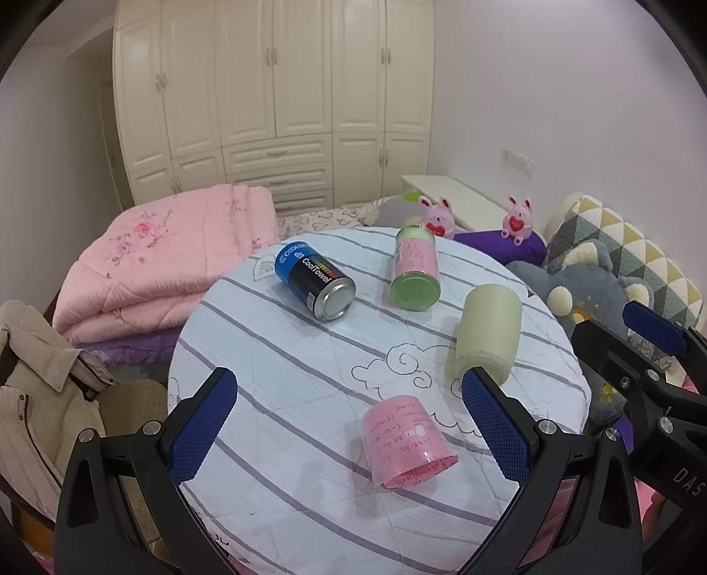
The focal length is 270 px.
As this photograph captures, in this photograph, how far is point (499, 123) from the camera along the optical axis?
3.730 feet

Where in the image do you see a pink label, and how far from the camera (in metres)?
[416, 255], 0.355 metres

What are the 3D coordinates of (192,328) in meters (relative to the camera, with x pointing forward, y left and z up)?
(0.335, 0.216, -0.052)

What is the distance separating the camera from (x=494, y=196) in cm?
136.5

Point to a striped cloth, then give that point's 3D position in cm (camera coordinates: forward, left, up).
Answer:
[309,354], at (30.9, 4.4, -7.3)

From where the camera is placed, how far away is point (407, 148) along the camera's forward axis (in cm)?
191.1

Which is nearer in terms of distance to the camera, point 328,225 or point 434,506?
point 434,506

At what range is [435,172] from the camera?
193.9cm

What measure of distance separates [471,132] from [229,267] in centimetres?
161.0

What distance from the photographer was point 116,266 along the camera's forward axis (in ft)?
2.260

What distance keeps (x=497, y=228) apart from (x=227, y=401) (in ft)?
4.329

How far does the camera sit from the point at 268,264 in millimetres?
447

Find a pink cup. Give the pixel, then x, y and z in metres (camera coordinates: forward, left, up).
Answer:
[407,442], at (0.174, -0.044, -0.110)

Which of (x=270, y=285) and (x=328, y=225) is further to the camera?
(x=328, y=225)

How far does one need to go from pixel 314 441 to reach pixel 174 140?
2065 millimetres

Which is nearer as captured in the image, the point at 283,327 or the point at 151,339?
the point at 283,327

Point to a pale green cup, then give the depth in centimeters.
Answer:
(486, 336), 24.9 centimeters

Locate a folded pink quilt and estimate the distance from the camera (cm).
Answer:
(168,266), 72.9 cm

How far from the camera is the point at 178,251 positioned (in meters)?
0.809

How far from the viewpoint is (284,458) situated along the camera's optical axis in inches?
8.26

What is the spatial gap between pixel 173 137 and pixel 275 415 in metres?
2.025

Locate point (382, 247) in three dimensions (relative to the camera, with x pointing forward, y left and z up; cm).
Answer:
(49.1, -6.3, 8.0)
